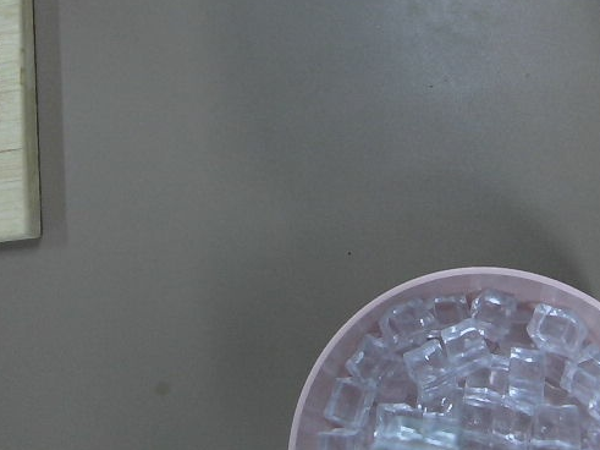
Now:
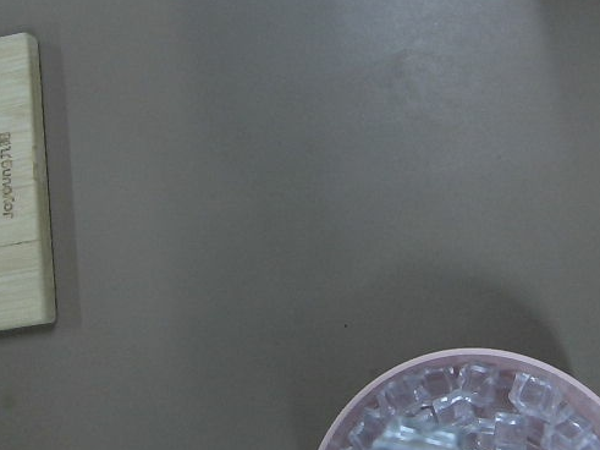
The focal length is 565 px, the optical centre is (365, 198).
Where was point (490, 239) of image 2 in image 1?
[513, 165]
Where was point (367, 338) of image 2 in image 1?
[372, 267]
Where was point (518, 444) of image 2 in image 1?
[535, 381]
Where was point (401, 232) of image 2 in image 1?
[414, 155]
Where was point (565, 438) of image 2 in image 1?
[589, 376]
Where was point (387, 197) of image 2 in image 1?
[401, 116]
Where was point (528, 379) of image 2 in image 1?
[549, 313]
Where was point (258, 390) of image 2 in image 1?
[252, 319]
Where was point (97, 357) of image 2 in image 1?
[82, 277]
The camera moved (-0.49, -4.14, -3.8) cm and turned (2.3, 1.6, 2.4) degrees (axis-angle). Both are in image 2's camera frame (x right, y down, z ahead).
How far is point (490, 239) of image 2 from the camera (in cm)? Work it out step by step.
In image 1: (513, 165)
Lens distortion: small
Corrected for the turn = (513, 165) rotated by (-2.3, -1.6, -2.4) degrees = (495, 182)
Parallax in y = 182 - 239 = -57 px
Pixels from centre = 182 - 198 = -16 px
Depth = (focal length * move down - pixels from centre * move ahead) / parallax = (565 * (-4.14) - (-16) * (-3.8)) / (-57) = (-2339.1 - 60.8) / (-57) = -2399.9 / (-57) = 42.1 cm
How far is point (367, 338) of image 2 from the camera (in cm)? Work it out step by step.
In image 1: (372, 267)
Lens distortion: small
Corrected for the turn = (372, 267) rotated by (-2.3, -1.6, -2.4) degrees = (360, 290)
Parallax in y = 290 - 338 = -48 px
Pixels from centre = 290 - 198 = 92 px
Depth = (focal length * move down - pixels from centre * move ahead) / parallax = (565 * (-4.14) - 92 * (-3.8)) / (-48) = (-2339.1 - (-349.6)) / (-48) = -1989.5 / (-48) = 41.4 cm
